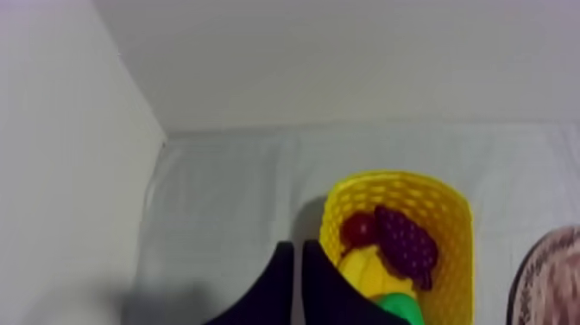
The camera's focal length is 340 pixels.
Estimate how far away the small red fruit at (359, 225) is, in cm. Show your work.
Actual size ~ 5.0 cm
Edges: (359, 212), (359, 246)
Size in pixels = 246 - 212 = 34 px
Distance = focal length * actual size / size in pixels = 340 * 5.0 / 34 = 50.0 cm
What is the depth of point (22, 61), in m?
0.281
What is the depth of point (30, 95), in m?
0.301
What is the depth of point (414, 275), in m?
0.417
